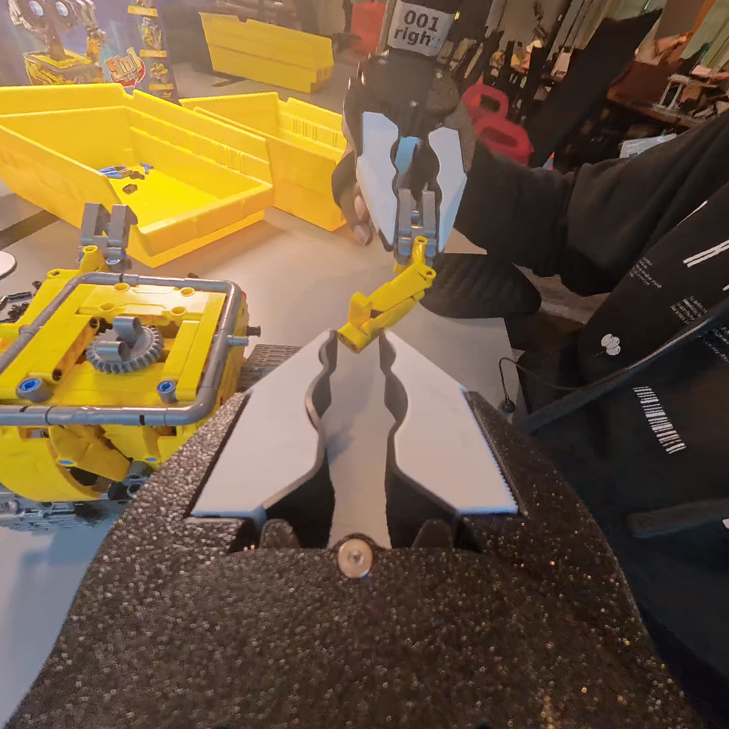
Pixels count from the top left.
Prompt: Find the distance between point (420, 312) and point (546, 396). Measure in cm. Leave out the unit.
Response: 17.0

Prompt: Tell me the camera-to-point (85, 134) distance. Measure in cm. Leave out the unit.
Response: 44.5

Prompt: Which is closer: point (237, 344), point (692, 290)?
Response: point (237, 344)

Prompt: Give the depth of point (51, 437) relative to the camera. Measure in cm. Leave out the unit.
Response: 12.0

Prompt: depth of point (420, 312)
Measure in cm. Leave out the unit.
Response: 38.2

